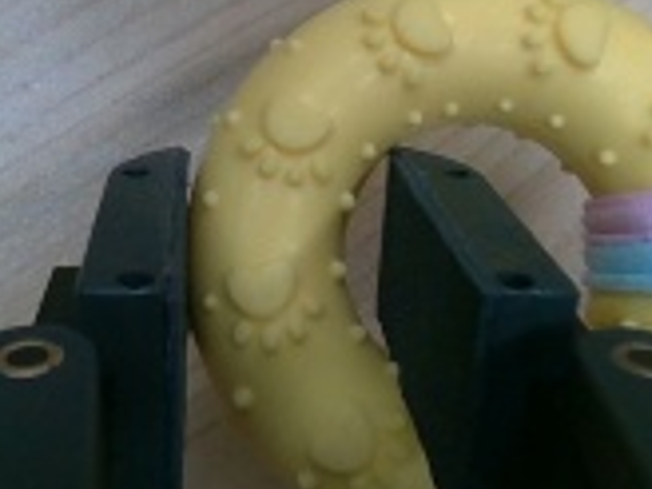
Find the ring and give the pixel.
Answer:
[268,236]

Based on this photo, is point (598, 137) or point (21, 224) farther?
point (21, 224)

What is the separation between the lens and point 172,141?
0.438ft

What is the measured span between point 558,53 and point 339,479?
46mm

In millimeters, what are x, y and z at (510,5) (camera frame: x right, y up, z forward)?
(18, 23, 85)

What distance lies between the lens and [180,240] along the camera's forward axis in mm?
82

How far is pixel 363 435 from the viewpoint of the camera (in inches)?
3.32

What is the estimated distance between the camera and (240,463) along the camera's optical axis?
0.130 metres

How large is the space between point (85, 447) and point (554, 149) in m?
0.056

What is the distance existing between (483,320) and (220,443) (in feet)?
0.213

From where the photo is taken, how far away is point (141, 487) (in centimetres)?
7.6

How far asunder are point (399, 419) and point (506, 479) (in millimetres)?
12

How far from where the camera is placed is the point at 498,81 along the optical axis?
8.5 cm

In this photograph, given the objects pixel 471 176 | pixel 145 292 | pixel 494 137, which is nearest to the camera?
pixel 145 292

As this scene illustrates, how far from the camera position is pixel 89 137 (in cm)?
13.1

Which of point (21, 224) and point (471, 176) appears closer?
point (471, 176)

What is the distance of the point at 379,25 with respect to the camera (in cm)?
8.4

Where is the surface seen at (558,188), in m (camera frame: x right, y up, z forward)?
(0.033, 0.008, 0.129)
